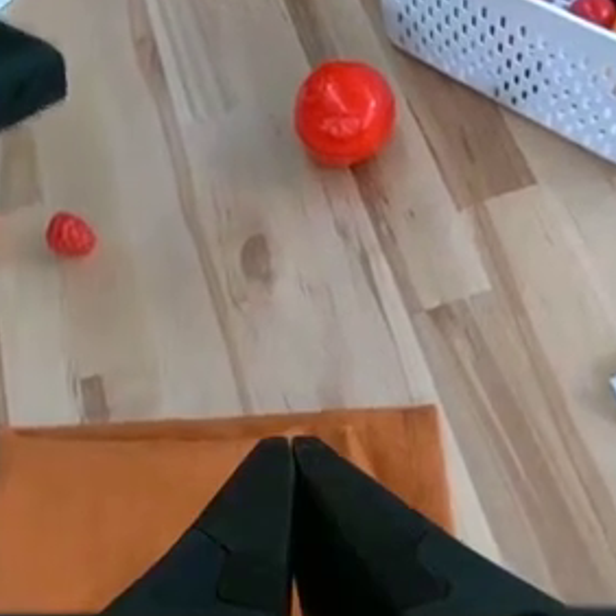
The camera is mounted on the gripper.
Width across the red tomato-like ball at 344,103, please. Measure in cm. 5.2 cm, roughly.
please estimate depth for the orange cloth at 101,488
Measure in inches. The depth is 13.7 in.
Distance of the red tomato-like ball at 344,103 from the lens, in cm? I'd estimate 37.1 cm.
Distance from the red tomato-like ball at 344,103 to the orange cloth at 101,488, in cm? Around 23.3 cm, point to point.
